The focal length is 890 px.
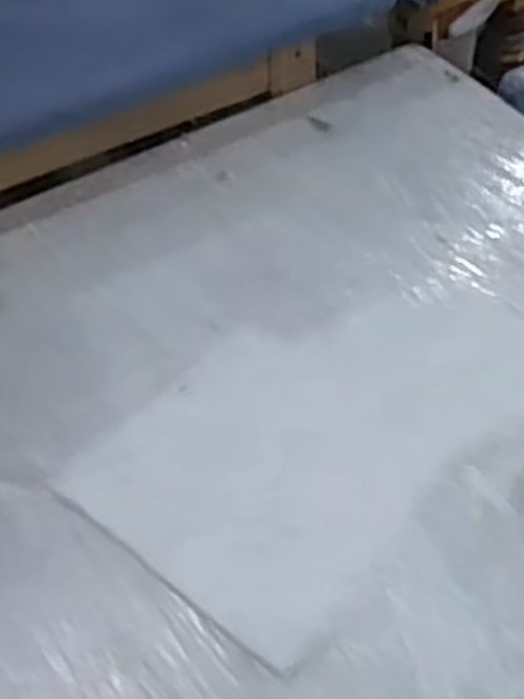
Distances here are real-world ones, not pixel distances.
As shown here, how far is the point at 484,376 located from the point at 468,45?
2.649 ft

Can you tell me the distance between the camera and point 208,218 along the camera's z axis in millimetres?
1286

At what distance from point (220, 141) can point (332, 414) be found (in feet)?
1.90

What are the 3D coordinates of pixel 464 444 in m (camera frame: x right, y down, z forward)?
(0.231, 0.111, 1.009)

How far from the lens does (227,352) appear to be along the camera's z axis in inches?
42.87

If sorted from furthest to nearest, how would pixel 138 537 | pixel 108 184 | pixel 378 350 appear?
1. pixel 108 184
2. pixel 378 350
3. pixel 138 537

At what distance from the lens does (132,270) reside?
4.020 ft

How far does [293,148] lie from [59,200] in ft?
1.19

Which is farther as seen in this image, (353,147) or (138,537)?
(353,147)

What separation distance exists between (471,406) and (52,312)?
1.805 ft

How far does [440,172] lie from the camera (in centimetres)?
130.9

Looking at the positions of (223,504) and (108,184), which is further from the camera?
(108,184)

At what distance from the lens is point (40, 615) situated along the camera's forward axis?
0.87m

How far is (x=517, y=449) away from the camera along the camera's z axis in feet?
3.26

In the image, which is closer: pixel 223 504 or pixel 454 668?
pixel 454 668

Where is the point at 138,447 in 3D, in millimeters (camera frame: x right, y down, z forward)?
(-142, 115, 1009)

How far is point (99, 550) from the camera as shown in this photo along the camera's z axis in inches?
36.36

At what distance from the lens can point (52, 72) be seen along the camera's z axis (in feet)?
4.59

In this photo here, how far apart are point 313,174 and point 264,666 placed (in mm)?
759

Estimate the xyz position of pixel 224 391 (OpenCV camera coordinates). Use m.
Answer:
(-0.044, 0.052, 1.049)

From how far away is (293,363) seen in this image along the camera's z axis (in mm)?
1073

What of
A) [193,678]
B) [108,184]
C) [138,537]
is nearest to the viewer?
[193,678]

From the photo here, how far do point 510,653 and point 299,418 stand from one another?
1.137ft
